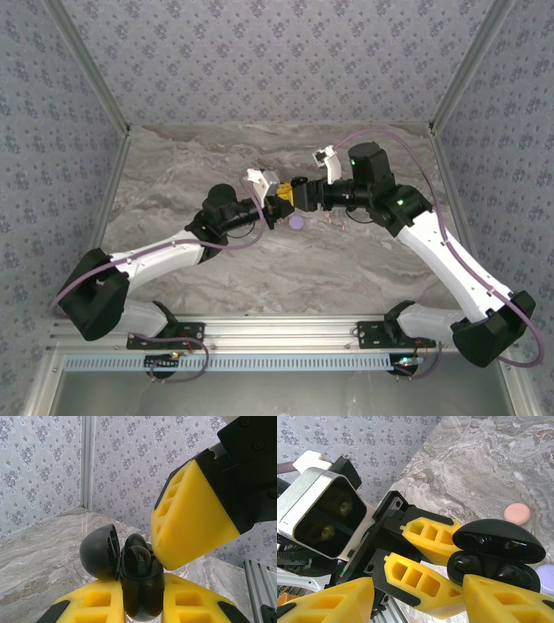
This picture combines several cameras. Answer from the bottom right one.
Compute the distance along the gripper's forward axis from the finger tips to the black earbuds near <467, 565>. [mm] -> around 6 millimeters
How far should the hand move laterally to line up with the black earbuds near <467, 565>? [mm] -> right: 28 millimeters
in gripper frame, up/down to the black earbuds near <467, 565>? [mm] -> up: 8 millimeters
